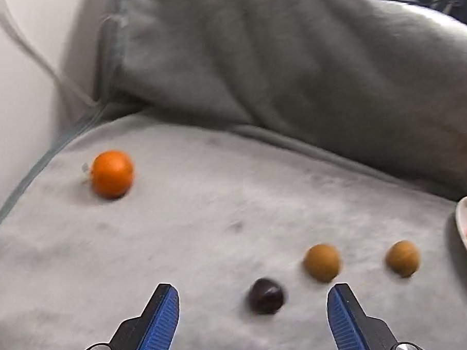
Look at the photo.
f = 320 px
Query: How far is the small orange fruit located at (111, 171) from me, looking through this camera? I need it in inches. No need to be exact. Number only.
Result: 9
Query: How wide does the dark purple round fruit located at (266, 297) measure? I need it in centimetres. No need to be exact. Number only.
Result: 2
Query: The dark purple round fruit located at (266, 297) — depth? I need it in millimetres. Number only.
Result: 190
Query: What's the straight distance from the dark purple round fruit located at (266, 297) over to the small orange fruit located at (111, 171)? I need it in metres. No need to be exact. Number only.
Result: 0.14
